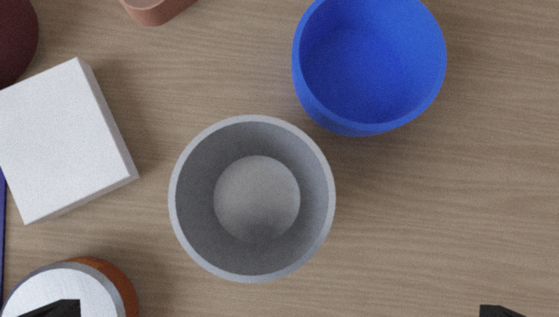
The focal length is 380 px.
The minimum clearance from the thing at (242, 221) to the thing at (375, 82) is 0.027 metres.
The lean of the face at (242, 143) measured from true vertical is 7 deg.
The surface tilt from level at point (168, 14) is 90 deg.
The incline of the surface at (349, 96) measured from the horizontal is 0 deg.
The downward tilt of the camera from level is 83 deg.
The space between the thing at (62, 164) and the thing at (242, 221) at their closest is 0.051 metres.
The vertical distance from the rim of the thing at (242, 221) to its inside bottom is 0.087 metres.
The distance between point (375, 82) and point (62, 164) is 0.247 metres.
